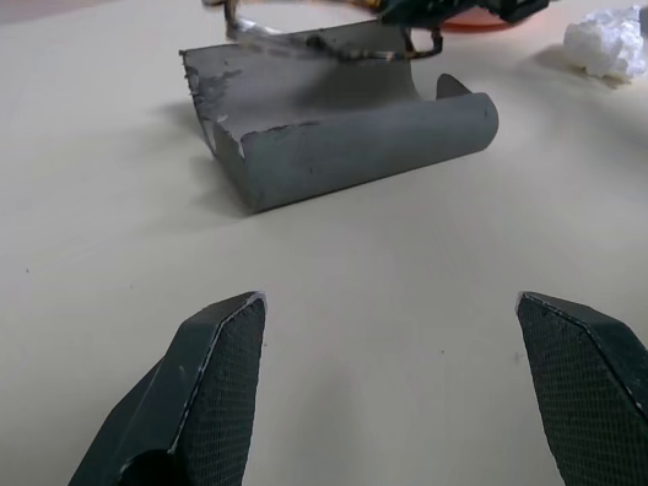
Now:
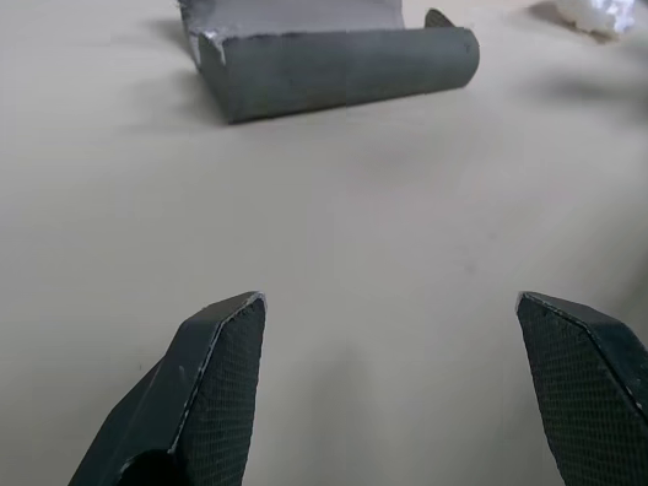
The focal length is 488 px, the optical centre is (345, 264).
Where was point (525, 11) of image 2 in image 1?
[532, 60]
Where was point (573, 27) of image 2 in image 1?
[584, 73]
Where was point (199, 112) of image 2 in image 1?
[219, 202]
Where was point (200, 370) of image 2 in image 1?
on the gripper
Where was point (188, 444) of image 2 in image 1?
on the gripper
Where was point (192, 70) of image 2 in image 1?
[208, 156]
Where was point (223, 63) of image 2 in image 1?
[242, 155]
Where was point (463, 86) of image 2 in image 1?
[483, 149]
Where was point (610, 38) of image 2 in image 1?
[622, 82]
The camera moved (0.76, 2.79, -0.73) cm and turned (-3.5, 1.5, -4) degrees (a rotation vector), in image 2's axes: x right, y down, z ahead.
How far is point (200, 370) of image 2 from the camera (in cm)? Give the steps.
In image 1: it moves with the camera, so can't triangulate
Estimated depth ~ 6.6 cm
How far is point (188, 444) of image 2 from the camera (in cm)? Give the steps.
In image 1: it moves with the camera, so can't triangulate
Estimated depth ~ 6.0 cm
